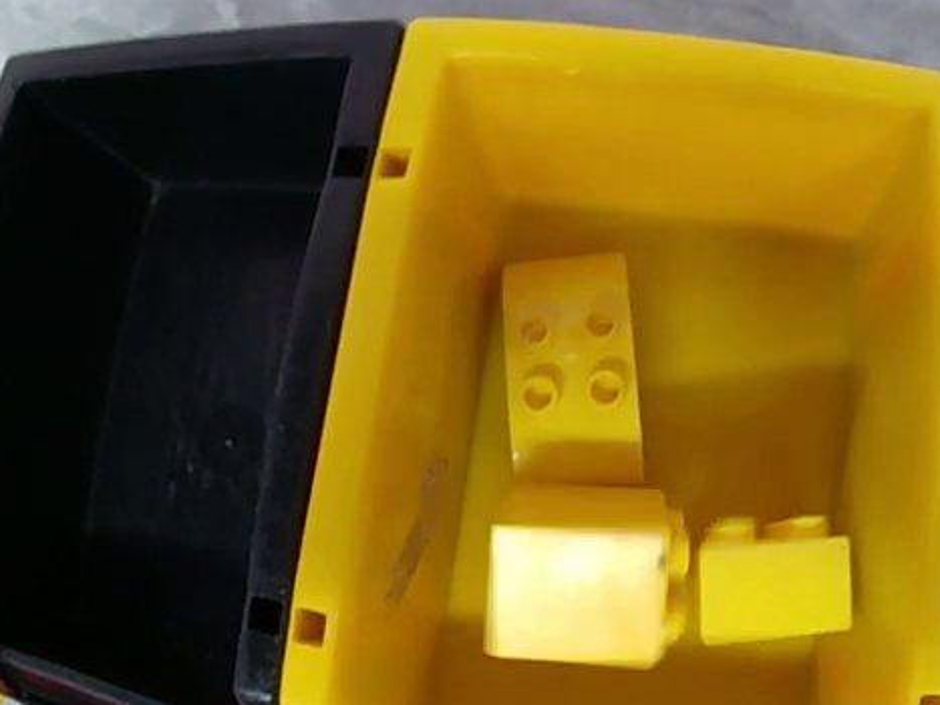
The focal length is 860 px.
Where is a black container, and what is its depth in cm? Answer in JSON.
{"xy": [123, 381], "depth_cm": 25.1}
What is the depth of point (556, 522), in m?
0.181
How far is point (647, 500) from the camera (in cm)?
18.5
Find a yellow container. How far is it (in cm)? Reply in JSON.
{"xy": [788, 200], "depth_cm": 20.1}
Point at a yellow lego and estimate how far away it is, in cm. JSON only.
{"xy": [570, 331], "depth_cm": 20.6}
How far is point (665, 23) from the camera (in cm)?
24.0
